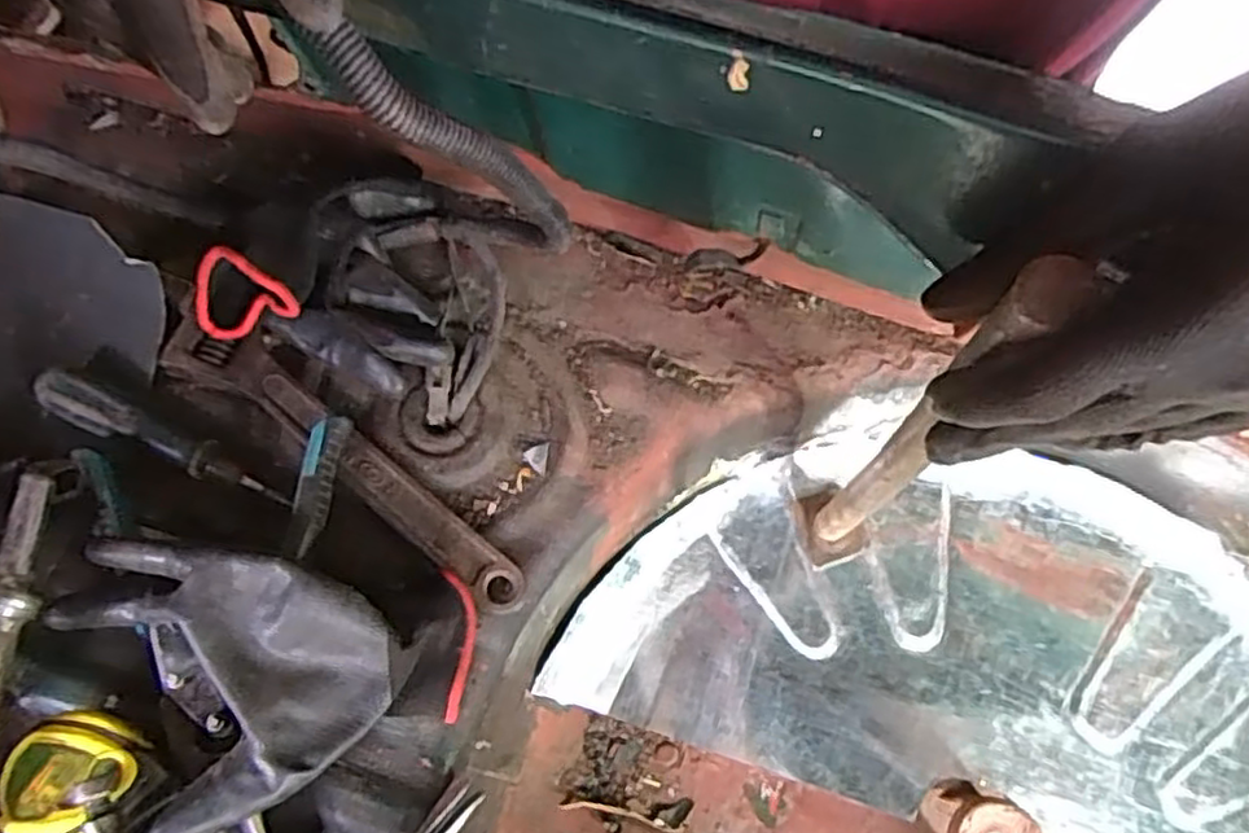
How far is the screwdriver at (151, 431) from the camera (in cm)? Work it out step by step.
Edge pixels: (33, 392), (285, 496)
True span across the view: about 14.8 cm
Apparent span = sqrt((285 - 33)^2 + (496 - 392)^2) = 273 px
Focal length: about 860 px
Distance from the camera = focal length * true span / apparent span = 860 * 14.8 / 273 = 46.6 cm
